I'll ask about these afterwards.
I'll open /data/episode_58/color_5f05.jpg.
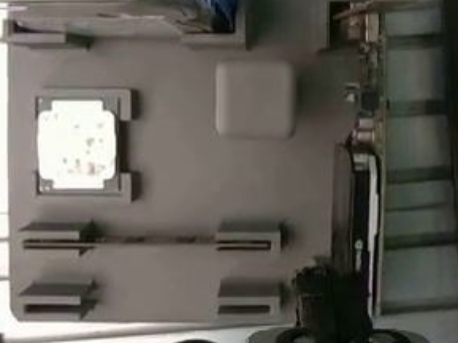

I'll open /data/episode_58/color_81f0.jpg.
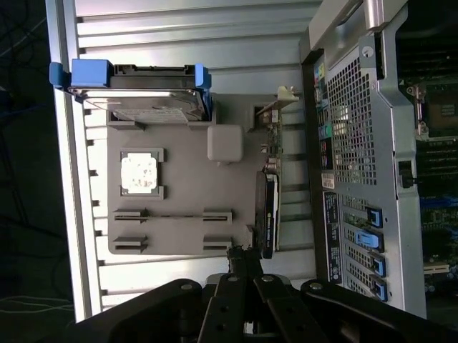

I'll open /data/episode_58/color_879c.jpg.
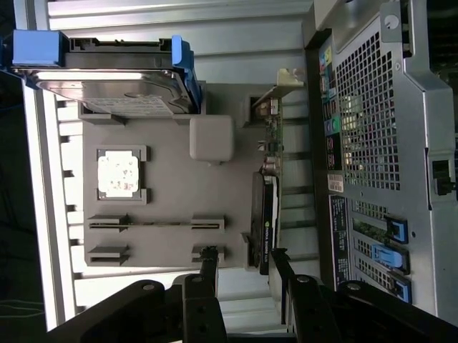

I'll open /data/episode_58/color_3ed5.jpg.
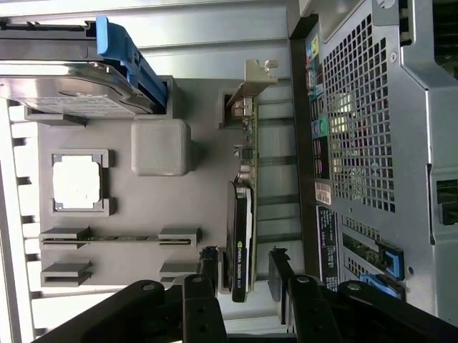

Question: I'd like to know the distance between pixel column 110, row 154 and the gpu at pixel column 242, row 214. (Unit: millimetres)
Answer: 148 mm.

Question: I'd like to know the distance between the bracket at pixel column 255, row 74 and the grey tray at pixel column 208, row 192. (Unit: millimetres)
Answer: 148 mm.

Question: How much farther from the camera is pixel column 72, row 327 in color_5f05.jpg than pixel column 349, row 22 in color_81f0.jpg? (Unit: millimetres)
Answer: 103 mm.

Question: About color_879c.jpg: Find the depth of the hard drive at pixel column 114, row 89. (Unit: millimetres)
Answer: 194 mm.

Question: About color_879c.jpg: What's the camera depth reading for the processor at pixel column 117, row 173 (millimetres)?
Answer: 301 mm.

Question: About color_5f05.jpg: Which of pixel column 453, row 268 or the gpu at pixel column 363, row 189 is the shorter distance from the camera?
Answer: The gpu at pixel column 363, row 189.

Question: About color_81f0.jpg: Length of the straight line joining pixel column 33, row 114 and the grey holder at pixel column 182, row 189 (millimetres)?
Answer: 1142 mm.

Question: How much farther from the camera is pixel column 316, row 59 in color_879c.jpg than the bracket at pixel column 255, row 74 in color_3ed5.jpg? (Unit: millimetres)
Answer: 144 mm.

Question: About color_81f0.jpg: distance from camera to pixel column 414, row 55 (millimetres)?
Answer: 348 mm.

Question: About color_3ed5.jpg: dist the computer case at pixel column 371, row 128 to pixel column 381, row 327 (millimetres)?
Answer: 113 mm.

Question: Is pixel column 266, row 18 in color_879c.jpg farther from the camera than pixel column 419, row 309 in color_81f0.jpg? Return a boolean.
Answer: True

